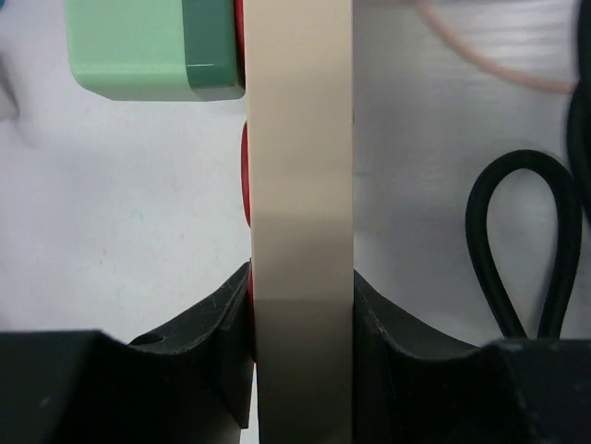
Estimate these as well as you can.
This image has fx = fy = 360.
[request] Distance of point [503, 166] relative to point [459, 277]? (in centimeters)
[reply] approx 5.0 centimeters
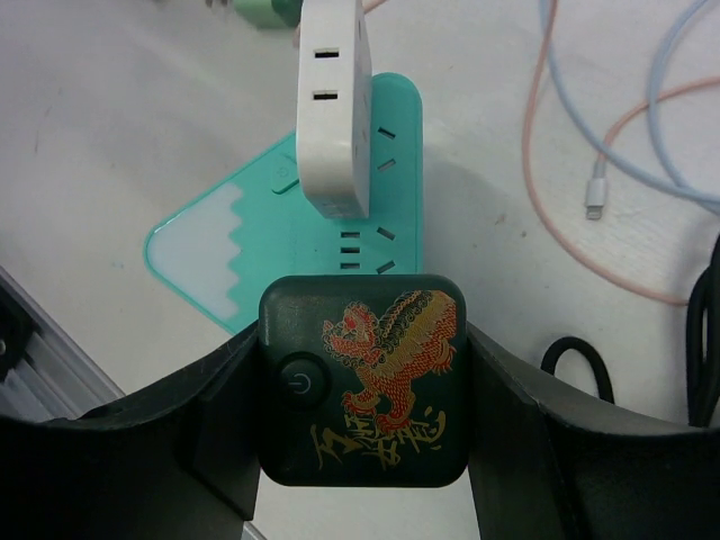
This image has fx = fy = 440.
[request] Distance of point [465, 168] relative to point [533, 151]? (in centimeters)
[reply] approx 3.8 centimeters
